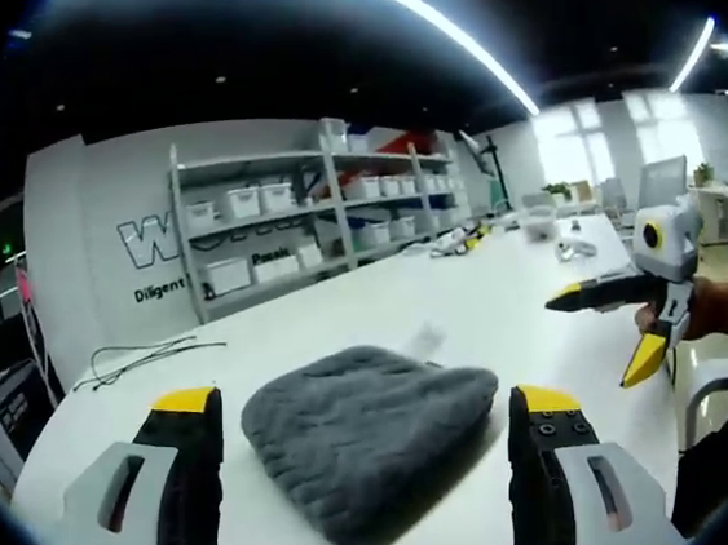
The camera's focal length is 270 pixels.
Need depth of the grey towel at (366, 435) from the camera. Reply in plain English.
The z-distance from the camera to the grey towel at (366, 435) is 16.7 cm.
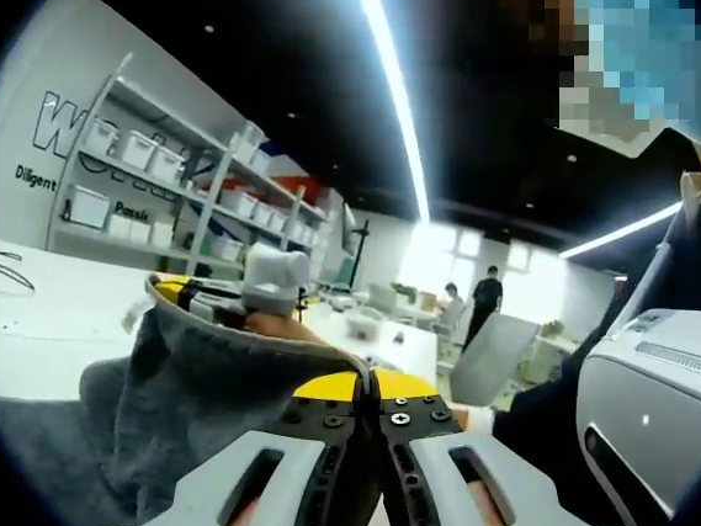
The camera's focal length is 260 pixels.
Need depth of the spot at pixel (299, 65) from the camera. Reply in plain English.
The z-distance from the camera to the spot at pixel (299, 65) is 199.1 cm.
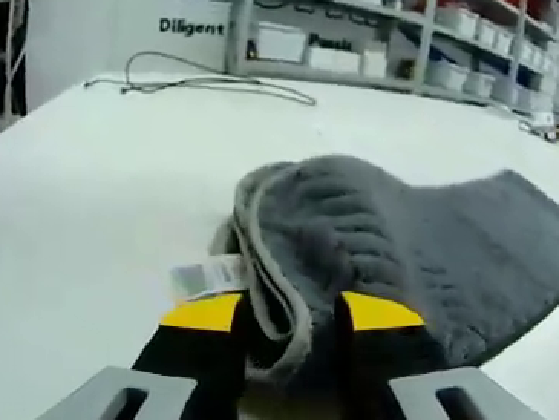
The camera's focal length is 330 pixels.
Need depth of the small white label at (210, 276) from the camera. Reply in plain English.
The z-distance from the camera to the small white label at (210, 276) is 19.0 cm.
